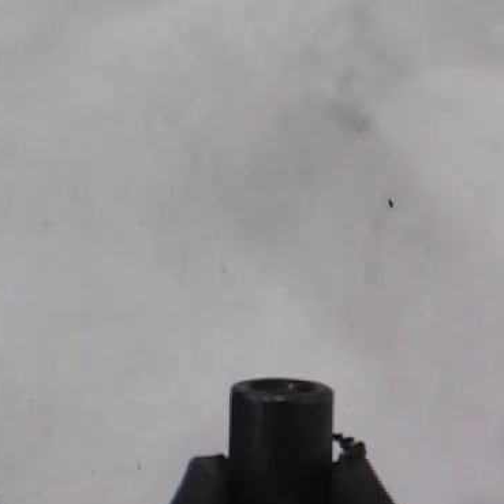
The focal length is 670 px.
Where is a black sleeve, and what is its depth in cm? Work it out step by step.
Pixel: (280, 452)
Edges: (231, 491), (328, 493)
Apparent span = sqrt((328 - 231)**2 + (493 - 491)**2) = 97 px
Physical span ~ 1.5 cm
Distance = focal length * physical span / apparent span = 670 * 1.5 / 97 = 10.4 cm
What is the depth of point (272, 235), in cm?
35.9
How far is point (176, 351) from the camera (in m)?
0.35
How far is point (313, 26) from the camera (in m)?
0.38
